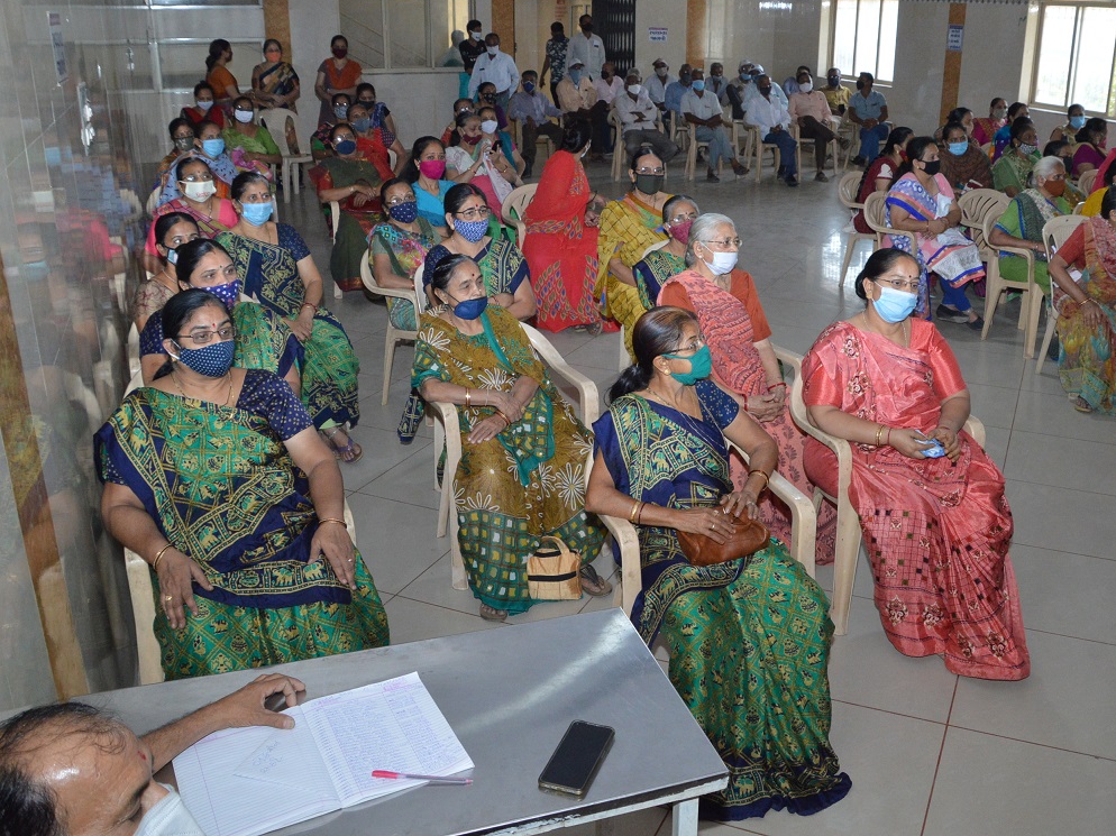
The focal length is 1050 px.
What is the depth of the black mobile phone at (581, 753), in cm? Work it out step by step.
Opposite edges: (595, 723), (558, 792)
Physical size parallel to the image plane ~ 13.1 cm
Apparent size = sqrt((595 - 558)**2 + (792 - 723)**2) = 78 px
Distance from the camera = focal length * physical size / apparent size = 1050 * 13.1 / 78 = 176.3 cm
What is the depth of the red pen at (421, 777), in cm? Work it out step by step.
Opposite edges: (371, 774), (472, 782)
Physical size parallel to the image plane ~ 16.7 cm
Apparent size = sqrt((472 - 371)**2 + (782 - 774)**2) = 101 px
Distance from the camera = focal length * physical size / apparent size = 1050 * 16.7 / 101 = 173.6 cm
